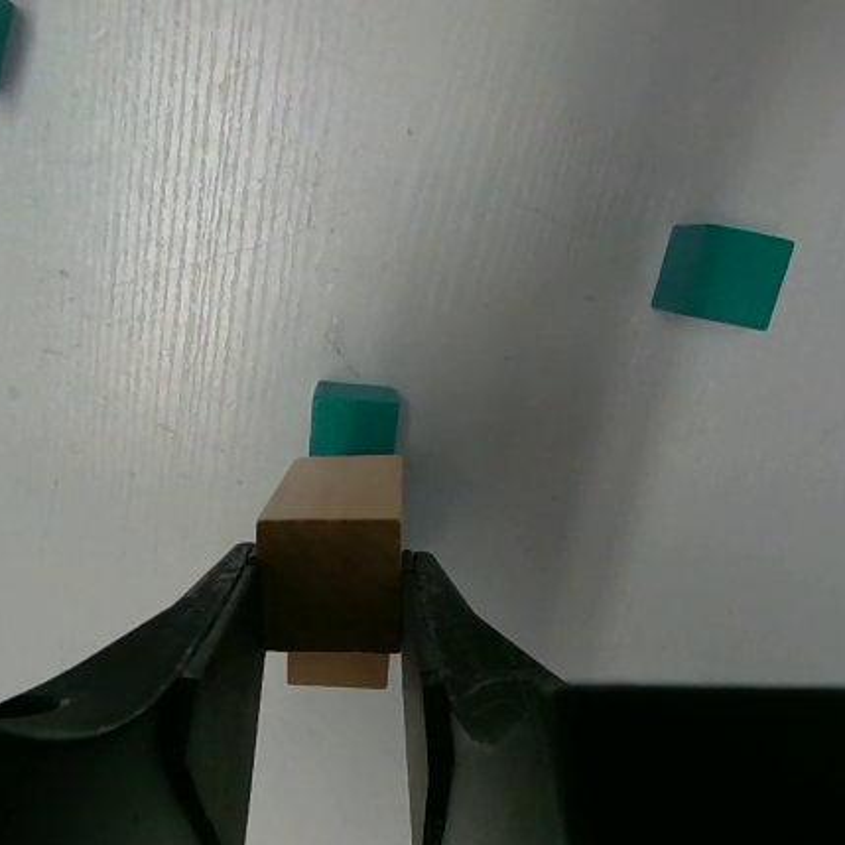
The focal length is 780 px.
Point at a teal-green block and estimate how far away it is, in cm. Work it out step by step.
Location: (721, 274)
Opposite edges: (665, 261), (780, 286)
Size in pixels = sqrt((780 - 665)^2 + (286 - 261)^2) = 118 px
Actual size: about 3.2 cm
Depth = focal length * actual size / size in pixels = 780 * 3.2 / 118 = 21.2 cm
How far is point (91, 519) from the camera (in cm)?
25.4
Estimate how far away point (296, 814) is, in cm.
28.9
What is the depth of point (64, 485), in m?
0.250
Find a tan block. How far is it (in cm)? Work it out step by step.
Location: (327, 530)
Opposite edges: (256, 552), (400, 555)
Size in pixels = sqrt((400 - 256)^2 + (555 - 552)^2) = 144 px
Actual size: about 2.4 cm
Depth = focal length * actual size / size in pixels = 780 * 2.4 / 144 = 13.0 cm
